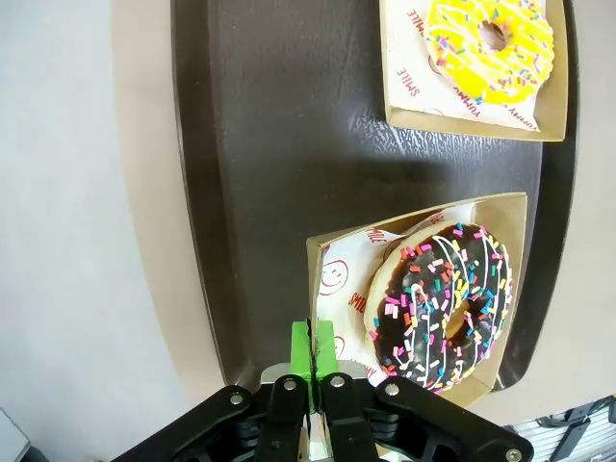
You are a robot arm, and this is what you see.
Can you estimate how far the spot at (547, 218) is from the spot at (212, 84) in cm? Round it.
28 centimeters
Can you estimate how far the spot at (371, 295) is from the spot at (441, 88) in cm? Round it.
15 centimeters
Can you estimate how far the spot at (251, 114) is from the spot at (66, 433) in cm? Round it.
273 centimeters
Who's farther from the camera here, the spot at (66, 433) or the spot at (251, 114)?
the spot at (66, 433)
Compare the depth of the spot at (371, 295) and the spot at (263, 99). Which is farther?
the spot at (263, 99)
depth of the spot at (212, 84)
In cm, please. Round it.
23 centimeters
